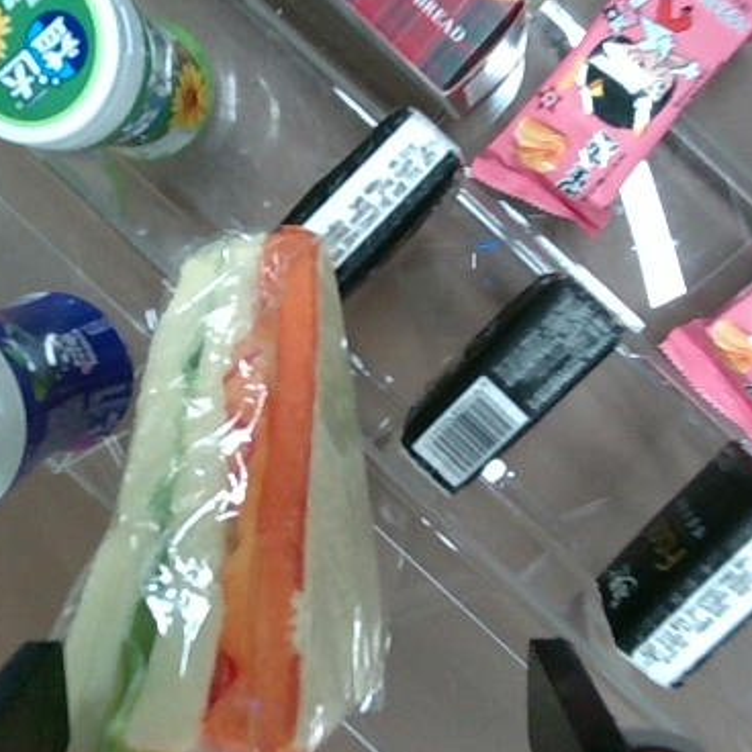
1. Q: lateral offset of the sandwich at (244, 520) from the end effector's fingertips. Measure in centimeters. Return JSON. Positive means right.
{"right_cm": -1.3}
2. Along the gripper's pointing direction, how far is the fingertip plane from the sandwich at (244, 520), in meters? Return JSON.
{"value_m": 0.012}
